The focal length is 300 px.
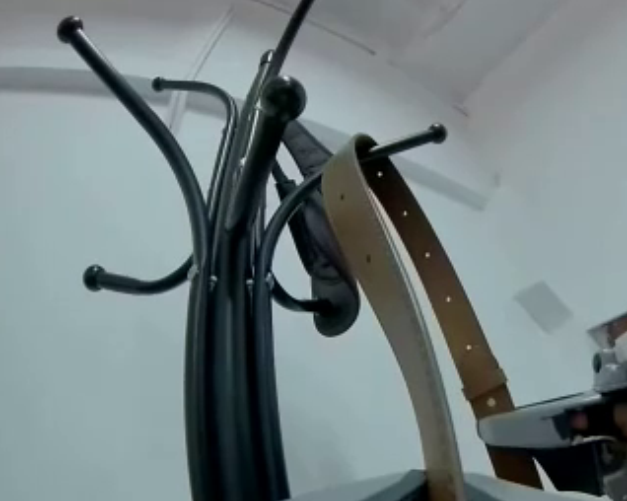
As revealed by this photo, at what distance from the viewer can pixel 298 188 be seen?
0.28 metres

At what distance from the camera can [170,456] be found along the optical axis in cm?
43.1

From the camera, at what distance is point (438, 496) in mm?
71

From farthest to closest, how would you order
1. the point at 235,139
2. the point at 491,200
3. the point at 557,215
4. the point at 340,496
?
the point at 491,200 > the point at 557,215 > the point at 235,139 > the point at 340,496

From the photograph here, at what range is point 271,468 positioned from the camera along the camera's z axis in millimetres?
155

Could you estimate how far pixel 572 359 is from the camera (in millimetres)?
811

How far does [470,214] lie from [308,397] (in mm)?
1076

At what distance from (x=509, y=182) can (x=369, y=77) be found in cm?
89.8

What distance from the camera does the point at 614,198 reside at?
82.3 cm

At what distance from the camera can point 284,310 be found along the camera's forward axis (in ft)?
2.15

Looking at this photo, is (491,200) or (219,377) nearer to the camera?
(219,377)

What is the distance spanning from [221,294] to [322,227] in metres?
0.10

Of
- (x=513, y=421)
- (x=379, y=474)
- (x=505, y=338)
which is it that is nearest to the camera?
(x=513, y=421)

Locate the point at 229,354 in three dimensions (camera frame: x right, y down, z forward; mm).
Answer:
(-56, 63, 191)

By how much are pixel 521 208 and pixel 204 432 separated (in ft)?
5.11

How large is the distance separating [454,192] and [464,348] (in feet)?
3.90

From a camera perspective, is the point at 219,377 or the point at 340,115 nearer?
the point at 219,377

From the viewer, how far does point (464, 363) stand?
0.699 feet

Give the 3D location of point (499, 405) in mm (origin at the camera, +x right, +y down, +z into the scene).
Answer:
(145, 123, 184)

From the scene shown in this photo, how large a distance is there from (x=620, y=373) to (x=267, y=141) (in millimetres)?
264

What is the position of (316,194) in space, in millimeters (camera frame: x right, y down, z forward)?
(2, -54, 305)

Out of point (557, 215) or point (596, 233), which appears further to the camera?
point (557, 215)

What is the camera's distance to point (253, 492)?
0.473ft
